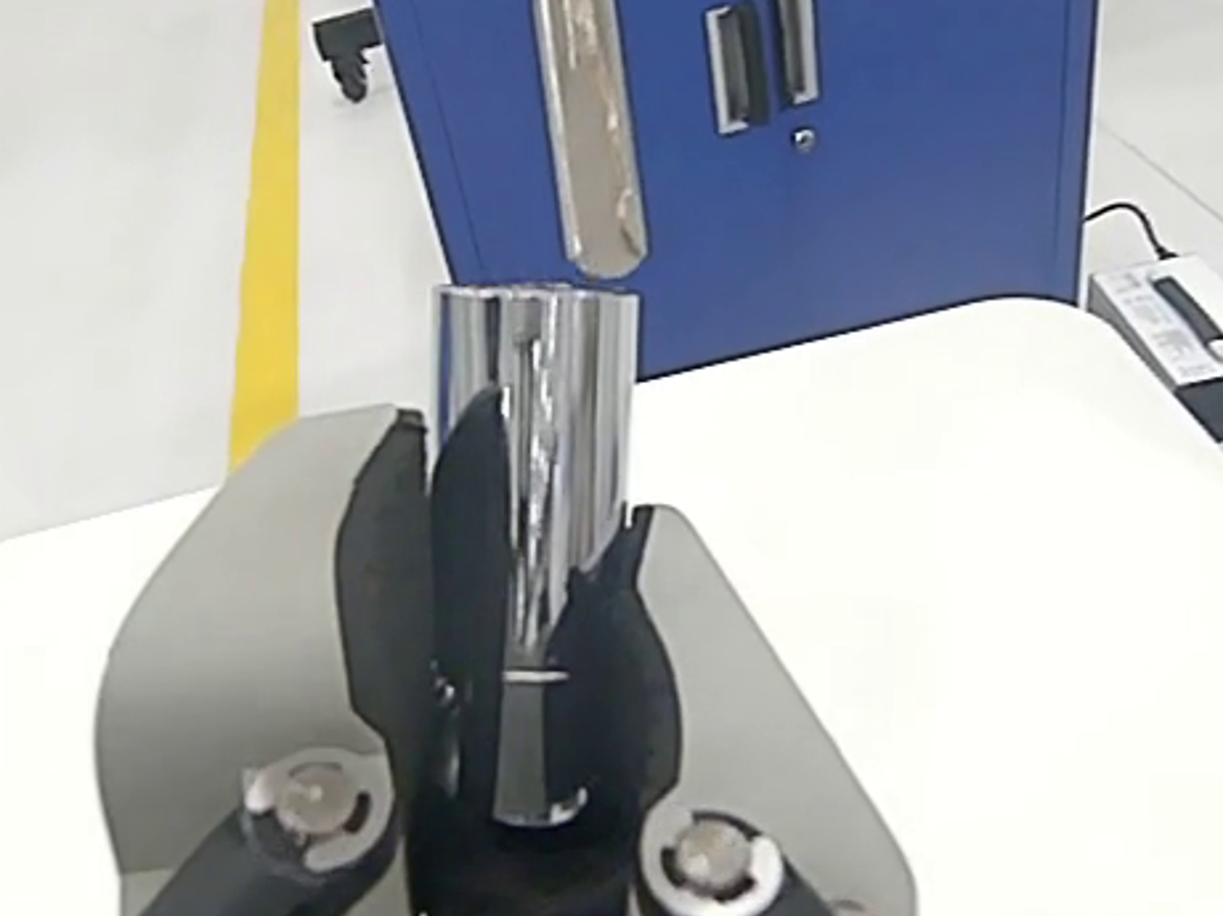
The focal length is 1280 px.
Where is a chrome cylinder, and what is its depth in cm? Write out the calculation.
Position in the image: (531, 367)
Endpoints: (517, 824), (540, 285)
Apparent size = sqrt((540 - 517)^2 + (824 - 285)^2) = 539 px
Physical size: about 5.0 cm
Distance = focal length * physical size / apparent size = 1280 * 5.0 / 539 = 11.9 cm
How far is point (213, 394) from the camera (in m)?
1.91
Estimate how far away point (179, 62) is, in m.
3.07
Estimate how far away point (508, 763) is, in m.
0.12
